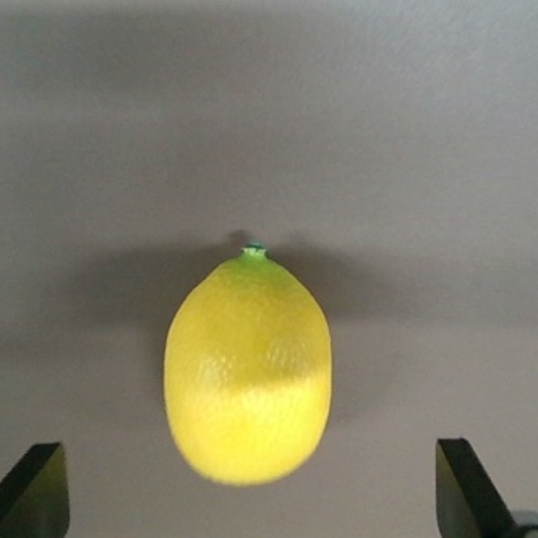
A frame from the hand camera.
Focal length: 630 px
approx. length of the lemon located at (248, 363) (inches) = 3
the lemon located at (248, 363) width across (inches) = 2
